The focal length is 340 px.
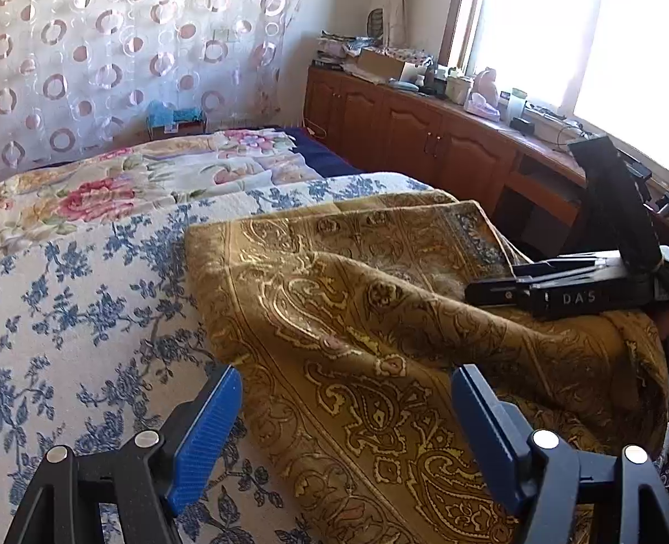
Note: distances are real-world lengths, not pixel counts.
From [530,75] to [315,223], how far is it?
1.73 m

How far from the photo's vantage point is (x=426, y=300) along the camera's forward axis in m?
0.19

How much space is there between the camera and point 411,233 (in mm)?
286

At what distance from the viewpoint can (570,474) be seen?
2.02 inches

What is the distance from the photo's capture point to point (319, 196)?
0.37 metres

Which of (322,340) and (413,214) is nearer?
(322,340)

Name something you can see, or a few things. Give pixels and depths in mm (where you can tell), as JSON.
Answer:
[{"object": "cluttered counter", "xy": [464, 89], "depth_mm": 1429}, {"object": "bright window", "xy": [587, 33]}, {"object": "rumpled gold paisley cloth", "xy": [354, 333], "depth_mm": 192}]

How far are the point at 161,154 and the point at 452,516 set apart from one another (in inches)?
48.84

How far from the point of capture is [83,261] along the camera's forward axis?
24.0 centimetres

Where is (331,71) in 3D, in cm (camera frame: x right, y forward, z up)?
(-2.8, 178.6, 118.3)

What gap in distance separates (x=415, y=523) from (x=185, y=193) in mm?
927

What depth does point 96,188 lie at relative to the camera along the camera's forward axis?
84.3cm

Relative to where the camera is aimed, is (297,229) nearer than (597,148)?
No

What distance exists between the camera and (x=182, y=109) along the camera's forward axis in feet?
5.31

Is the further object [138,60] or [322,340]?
[138,60]

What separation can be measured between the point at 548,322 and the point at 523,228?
1.49 meters

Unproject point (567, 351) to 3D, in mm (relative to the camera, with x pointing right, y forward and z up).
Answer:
(129, 155, -43)

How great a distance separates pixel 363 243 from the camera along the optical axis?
276 mm
